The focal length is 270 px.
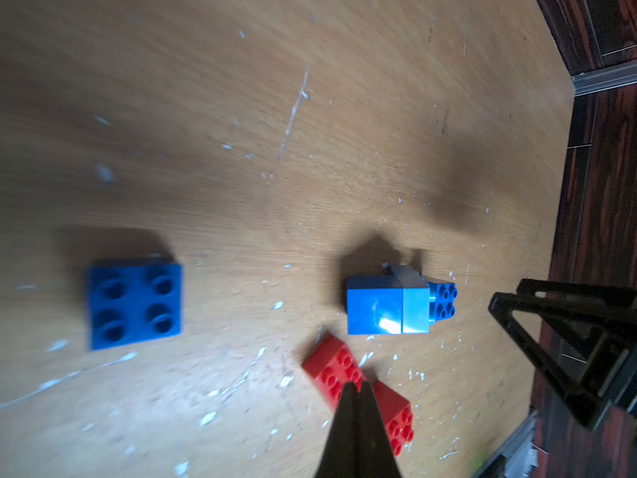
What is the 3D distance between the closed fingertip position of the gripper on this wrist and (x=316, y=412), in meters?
0.144

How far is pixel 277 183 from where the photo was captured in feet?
0.579

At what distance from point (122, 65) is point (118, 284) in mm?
90

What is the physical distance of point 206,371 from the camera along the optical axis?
0.165 metres

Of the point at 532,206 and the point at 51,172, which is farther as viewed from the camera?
the point at 532,206

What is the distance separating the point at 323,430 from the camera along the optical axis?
219mm

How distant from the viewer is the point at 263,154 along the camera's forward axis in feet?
0.556

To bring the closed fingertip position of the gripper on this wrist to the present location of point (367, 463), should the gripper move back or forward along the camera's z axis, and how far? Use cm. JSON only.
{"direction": "back", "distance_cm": 3.4}

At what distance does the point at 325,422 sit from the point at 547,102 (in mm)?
608

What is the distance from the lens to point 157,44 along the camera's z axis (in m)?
0.137

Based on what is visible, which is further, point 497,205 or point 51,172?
point 497,205

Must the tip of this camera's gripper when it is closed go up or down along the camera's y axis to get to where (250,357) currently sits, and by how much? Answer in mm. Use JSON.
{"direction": "down", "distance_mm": 20}

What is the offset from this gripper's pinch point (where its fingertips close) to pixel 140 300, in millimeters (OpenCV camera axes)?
(-88, -26, 32)

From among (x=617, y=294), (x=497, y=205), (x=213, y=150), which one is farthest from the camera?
(x=497, y=205)

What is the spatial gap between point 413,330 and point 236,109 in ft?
0.578

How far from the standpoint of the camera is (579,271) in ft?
1.798

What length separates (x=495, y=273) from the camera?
385 millimetres

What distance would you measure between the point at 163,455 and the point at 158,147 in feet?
0.501

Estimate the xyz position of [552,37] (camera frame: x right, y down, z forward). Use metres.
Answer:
(0.455, -0.367, 0.471)

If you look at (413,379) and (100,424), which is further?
(413,379)

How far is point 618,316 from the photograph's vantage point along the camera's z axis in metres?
0.121

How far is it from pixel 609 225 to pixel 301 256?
2.385 ft

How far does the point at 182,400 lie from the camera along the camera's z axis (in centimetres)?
15.9

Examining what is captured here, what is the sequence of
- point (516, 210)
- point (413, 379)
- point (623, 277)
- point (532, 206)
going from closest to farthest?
point (413, 379)
point (516, 210)
point (532, 206)
point (623, 277)

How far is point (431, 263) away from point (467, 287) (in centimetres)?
9.9

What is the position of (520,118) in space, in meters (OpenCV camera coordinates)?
(0.315, -0.176, 0.383)

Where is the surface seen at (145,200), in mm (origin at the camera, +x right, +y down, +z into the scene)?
(-82, -17, 141)
